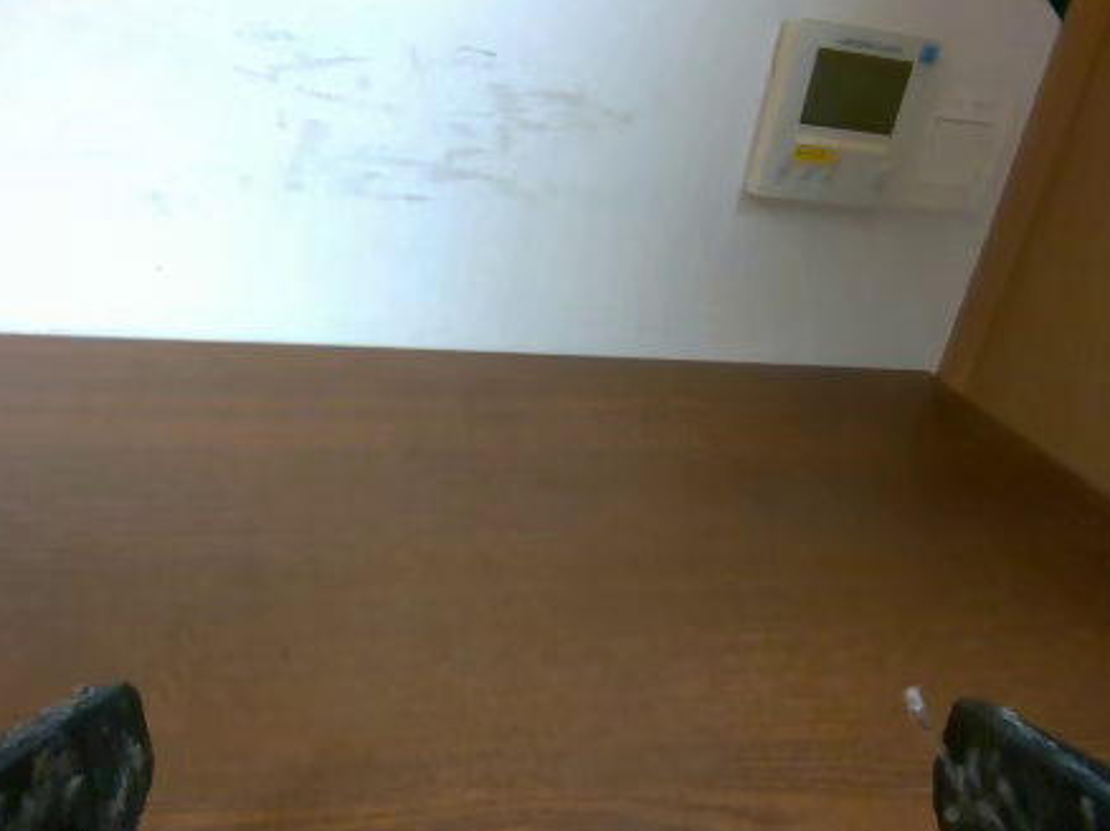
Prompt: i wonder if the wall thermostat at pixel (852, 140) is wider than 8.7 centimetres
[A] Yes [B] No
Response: A

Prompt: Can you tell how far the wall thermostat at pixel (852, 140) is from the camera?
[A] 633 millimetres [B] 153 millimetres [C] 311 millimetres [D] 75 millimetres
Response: A

